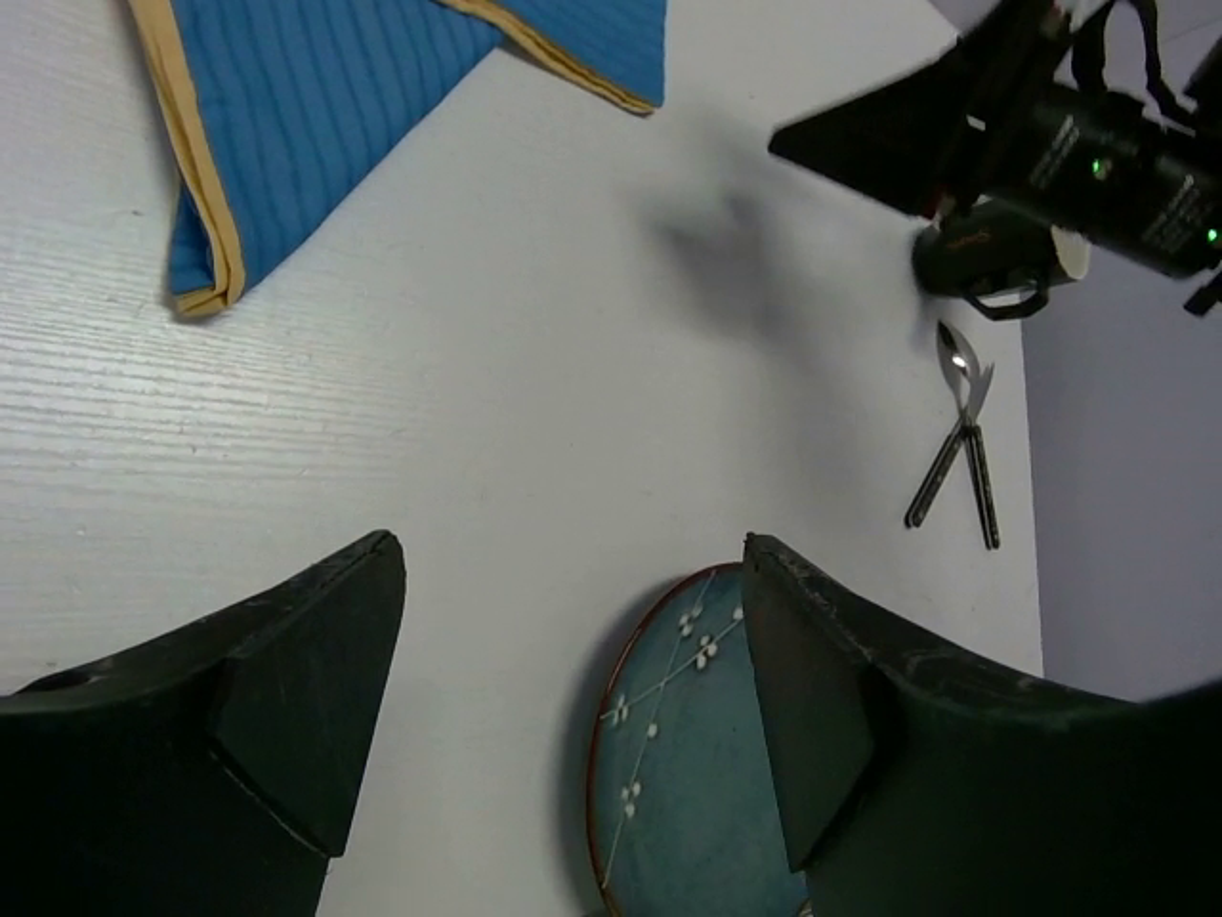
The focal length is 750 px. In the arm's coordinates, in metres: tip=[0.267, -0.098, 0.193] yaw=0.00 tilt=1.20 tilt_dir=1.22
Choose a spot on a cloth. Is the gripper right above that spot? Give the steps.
Cloth: at (287, 96)
Spot straight below the gripper: (269, 571)
Error right in the picture ≈ -0.013 m, after correcting for the viewing angle (in raw pixels, the point is right of the landing spot)
Error up in the picture ≈ 0.187 m
Picture right, in the arm's axes = (cos(yaw), sin(yaw)) = (cos(0.00), sin(0.00)) = (1.000, 0.000)
Picture up, in the arm's axes = (-sin(yaw), cos(yaw)) = (0.000, 1.000)
Move = error right × picture right + error up × picture up = -0.013 × (1.000, 0.000) + 0.187 × (0.000, 1.000) = (-0.013, 0.187) m
Target = tip + move = (0.267, -0.098) + (-0.013, 0.187) = (0.254, 0.089) m
Length of the move = √((-0.013)² + 0.187²) = 0.187 m
Lined up (within 0.02 m)? 0.187 ≥ 0.02, so no
